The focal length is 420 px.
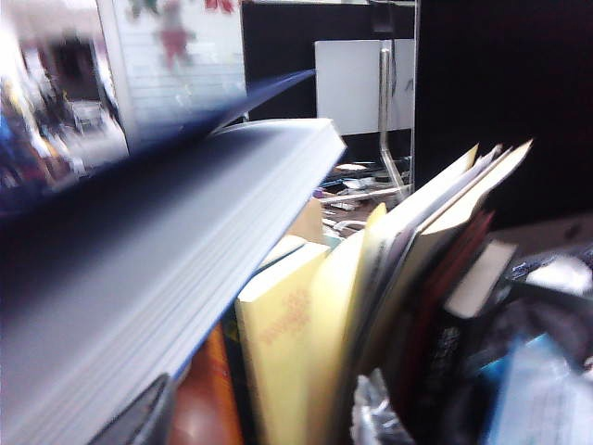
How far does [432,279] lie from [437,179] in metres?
0.076

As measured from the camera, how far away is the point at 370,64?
1.042 meters

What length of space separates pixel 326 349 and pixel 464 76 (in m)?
0.448

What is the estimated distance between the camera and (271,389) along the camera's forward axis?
1.427ft

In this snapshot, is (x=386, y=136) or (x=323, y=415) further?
(x=386, y=136)

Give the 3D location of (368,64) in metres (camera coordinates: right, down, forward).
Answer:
(0.164, -0.386, 1.042)

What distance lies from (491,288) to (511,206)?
0.378 m

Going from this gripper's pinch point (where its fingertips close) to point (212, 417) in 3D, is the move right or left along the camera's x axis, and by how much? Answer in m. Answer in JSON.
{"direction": "left", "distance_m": 0.106}

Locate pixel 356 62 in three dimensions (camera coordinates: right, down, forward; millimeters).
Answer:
(133, -389, 1037)

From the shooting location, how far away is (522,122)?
62.0 centimetres

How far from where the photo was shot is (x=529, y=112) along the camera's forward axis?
0.616 metres

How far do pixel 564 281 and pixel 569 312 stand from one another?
171 millimetres

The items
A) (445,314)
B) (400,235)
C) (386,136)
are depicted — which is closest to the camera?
(400,235)

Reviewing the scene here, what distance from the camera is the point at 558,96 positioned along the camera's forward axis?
610mm

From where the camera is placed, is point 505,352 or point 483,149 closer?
point 505,352

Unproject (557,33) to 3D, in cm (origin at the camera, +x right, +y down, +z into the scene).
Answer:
(35.1, -25.7, 57.9)

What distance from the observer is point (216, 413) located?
0.551 metres

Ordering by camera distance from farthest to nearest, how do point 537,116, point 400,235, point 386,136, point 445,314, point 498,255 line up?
point 386,136 > point 537,116 > point 498,255 > point 445,314 > point 400,235

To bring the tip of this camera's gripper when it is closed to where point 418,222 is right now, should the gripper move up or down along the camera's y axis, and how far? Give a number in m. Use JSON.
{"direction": "up", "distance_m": 0.036}

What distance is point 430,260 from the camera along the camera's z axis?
322 mm

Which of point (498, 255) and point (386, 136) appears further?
point (386, 136)

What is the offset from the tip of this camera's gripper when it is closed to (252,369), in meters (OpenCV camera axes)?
(-0.041, 0.111, 0.328)

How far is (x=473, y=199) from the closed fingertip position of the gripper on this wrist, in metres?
0.190

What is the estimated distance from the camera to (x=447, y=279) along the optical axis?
32.5cm

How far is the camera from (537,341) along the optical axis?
1.123ft

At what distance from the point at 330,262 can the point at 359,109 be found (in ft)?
2.704

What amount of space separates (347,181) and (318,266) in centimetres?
91.2
